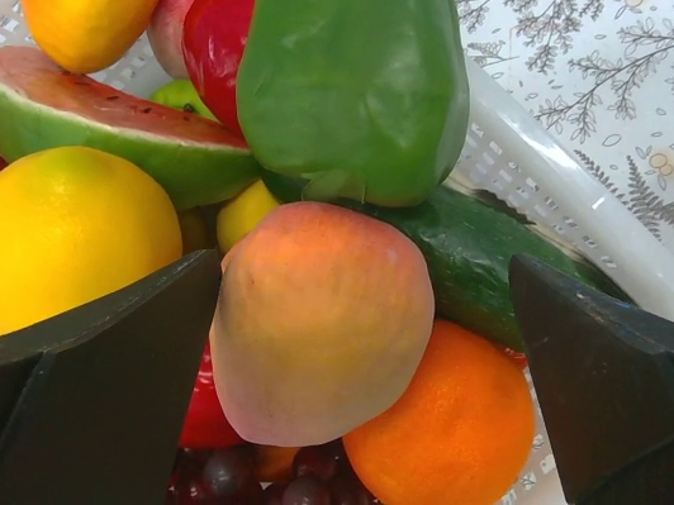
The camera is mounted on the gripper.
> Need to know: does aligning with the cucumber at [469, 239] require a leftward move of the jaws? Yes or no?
No.
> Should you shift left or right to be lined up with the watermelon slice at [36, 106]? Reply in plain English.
Aligning the TCP with the watermelon slice at [36, 106] requires a shift to the left.
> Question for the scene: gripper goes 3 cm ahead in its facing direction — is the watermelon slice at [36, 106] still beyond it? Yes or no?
Yes.
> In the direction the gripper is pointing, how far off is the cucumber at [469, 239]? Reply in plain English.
Depth-wise, along the approach, the cucumber at [469, 239] lies in front of the fingers by 2.7 cm.
